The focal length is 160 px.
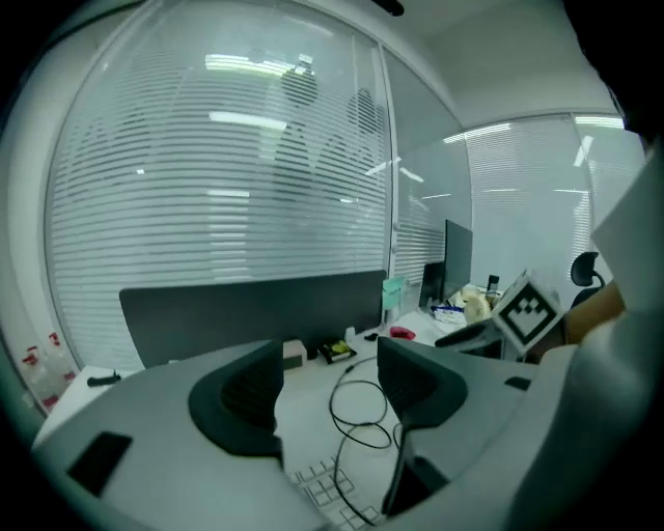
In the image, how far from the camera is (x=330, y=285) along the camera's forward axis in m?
0.488

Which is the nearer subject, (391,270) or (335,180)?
(335,180)

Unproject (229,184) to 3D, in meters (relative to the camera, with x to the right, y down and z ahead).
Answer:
(-0.277, -0.219, 0.351)

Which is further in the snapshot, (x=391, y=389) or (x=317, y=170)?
(x=317, y=170)

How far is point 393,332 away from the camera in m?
0.573

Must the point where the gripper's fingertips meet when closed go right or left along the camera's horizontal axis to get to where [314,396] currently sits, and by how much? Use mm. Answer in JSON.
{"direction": "left", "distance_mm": 52}

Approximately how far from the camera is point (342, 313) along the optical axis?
1.726 feet

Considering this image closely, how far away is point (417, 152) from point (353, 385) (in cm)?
110.6

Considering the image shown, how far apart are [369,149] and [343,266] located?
1.635 feet

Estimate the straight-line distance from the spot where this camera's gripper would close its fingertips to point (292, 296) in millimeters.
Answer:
343

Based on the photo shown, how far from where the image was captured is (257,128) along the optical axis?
35.2 centimetres

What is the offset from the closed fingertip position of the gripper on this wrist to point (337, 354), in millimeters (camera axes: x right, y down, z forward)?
(8, 229, 346)

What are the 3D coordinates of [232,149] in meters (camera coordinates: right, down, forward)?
(-0.277, -0.322, 0.334)

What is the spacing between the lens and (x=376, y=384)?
0.359 m

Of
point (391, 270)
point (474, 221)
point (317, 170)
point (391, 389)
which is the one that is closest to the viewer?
point (391, 389)

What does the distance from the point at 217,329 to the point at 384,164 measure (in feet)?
2.787

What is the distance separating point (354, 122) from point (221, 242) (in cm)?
65.9

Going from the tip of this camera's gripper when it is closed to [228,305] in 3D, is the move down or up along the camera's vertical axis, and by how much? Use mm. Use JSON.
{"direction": "down", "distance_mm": 49}

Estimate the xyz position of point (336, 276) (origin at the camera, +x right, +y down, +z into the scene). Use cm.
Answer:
(1.3, 3.6, 49.6)

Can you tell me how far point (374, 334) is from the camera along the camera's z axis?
585 millimetres

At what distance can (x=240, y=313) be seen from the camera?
363 mm

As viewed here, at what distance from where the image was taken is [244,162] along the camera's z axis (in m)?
0.358

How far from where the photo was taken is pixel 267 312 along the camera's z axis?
15.70 inches

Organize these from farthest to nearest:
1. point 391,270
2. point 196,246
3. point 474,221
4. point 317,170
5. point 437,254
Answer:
point 474,221 → point 437,254 → point 391,270 → point 317,170 → point 196,246

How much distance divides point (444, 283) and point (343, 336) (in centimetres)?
51.8

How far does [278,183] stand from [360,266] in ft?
1.346
